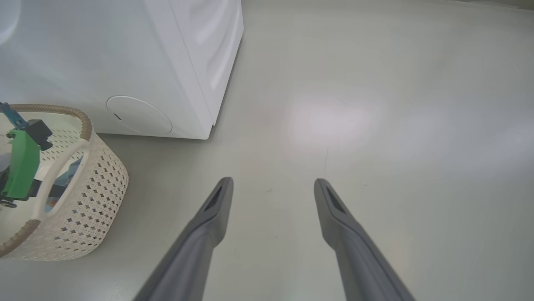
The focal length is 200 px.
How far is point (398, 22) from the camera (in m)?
0.627
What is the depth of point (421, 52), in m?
0.543
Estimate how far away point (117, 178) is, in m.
0.326
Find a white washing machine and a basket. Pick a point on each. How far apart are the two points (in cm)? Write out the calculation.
White washing machine: pixel (127, 59), depth: about 24.6 cm
Basket: pixel (58, 234), depth: about 23.5 cm
Offset across the image: about 23.0 cm
Depth offset = 24.6 - 23.5 = 1.1 cm
Straight-line distance = sqrt(offset across the image^2 + depth offset^2) = sqrt(23.0^2 + 1.1^2) = 23.0 cm
